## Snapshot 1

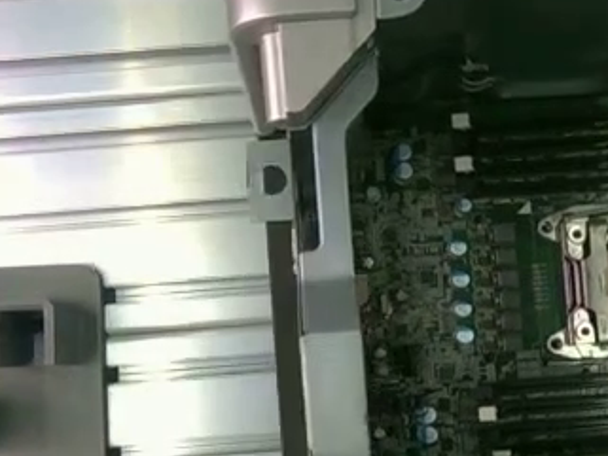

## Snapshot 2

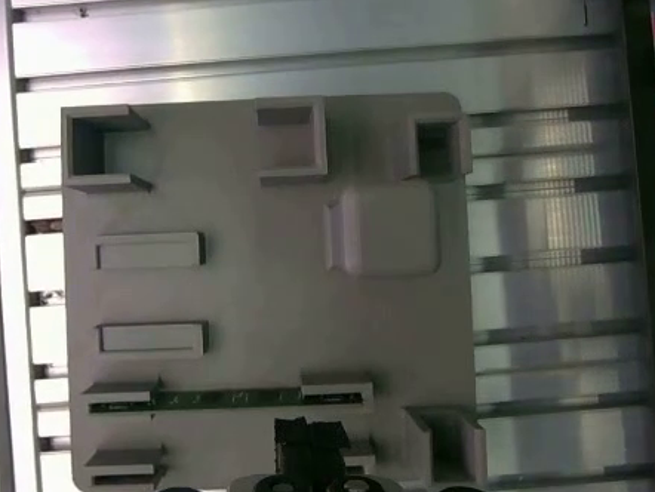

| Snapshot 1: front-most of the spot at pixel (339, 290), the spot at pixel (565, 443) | The spot at pixel (339, 290) |
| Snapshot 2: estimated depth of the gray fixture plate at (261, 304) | 0.313 metres |
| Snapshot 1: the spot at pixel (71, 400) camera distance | 0.364 metres |
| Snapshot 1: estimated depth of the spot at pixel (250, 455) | 0.363 metres |
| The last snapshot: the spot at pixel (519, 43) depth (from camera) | 0.332 metres |
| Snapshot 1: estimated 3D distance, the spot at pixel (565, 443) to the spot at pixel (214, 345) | 0.176 metres |
